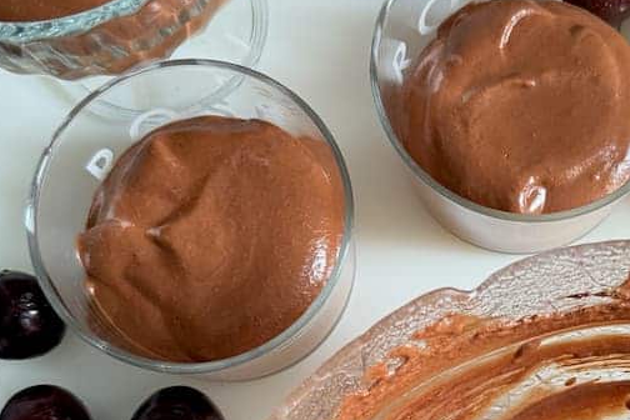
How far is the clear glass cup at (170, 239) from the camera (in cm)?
30.1
